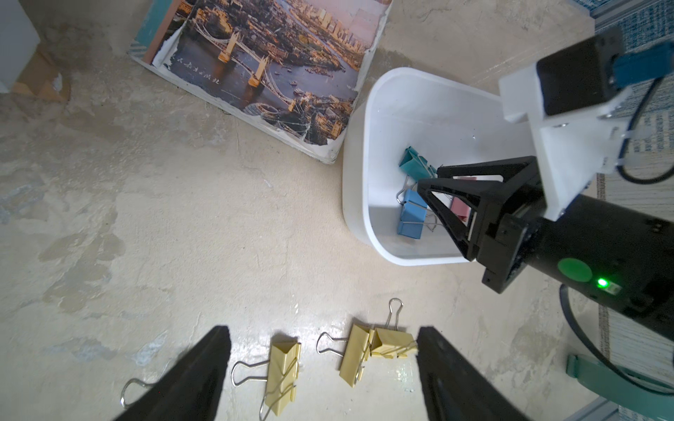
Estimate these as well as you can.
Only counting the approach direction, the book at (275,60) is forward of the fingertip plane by 0.181 metres.
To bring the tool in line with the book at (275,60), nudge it left.
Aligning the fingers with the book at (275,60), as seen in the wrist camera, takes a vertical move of 0.101 metres up.
